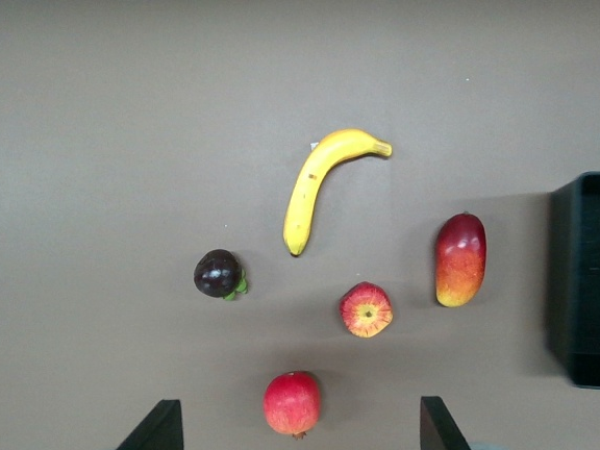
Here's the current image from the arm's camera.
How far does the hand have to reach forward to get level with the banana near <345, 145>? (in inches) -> 14.1
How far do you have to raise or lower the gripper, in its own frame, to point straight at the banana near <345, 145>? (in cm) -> 16.8 up
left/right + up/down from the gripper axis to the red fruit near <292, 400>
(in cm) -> 3.7 left; 15.2 down
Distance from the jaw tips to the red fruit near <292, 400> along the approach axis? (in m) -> 0.333
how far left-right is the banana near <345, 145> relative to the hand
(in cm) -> 3.0 right
